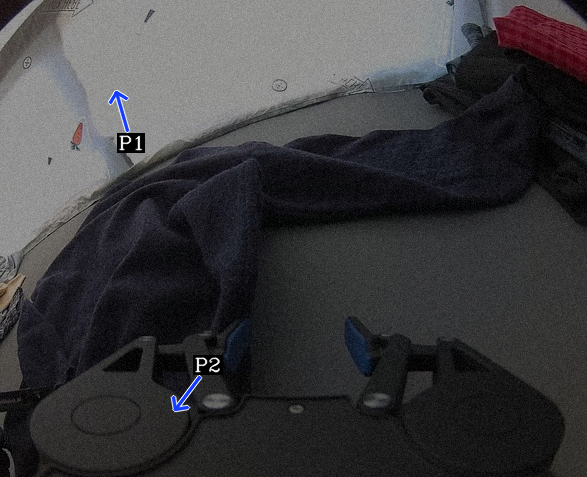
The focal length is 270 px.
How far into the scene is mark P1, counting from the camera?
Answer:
~36.9 centimeters
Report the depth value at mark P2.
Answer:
~5.0 centimeters
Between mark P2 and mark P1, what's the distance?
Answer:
~57.4 centimeters
